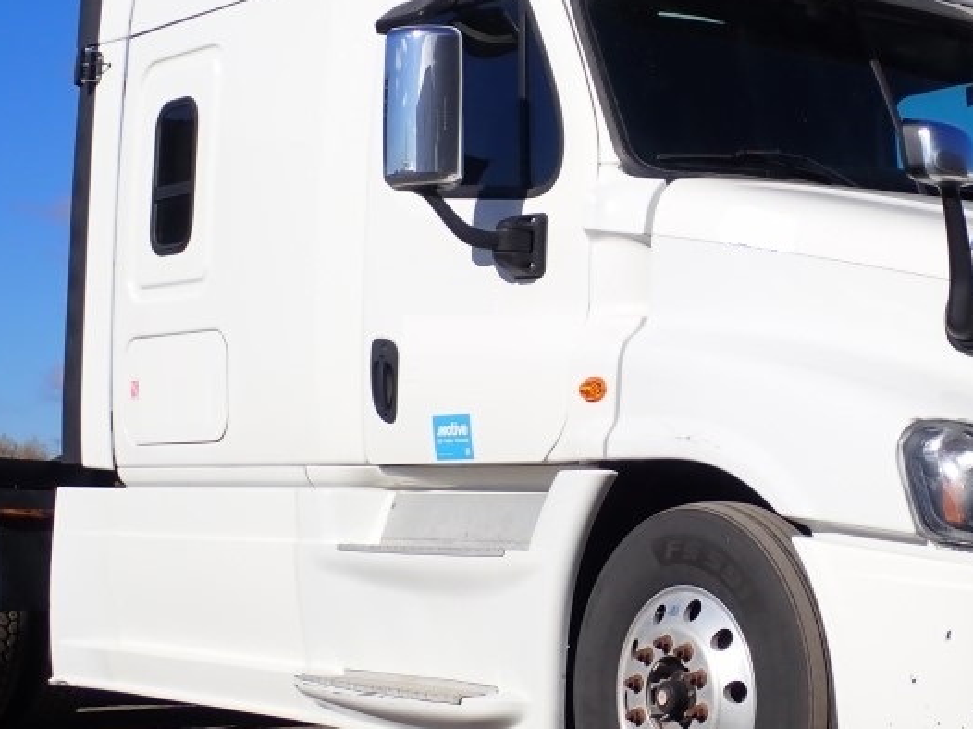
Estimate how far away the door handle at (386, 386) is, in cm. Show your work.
Edges: (383, 338), (383, 422)
Physical size ~ 27.5 cm
Apparent size = 422 - 338 = 84 px
Focal length ~ 2410 px
Depth = focal length * physical size / apparent size = 2410 * 27.5 / 84 = 789.0 cm
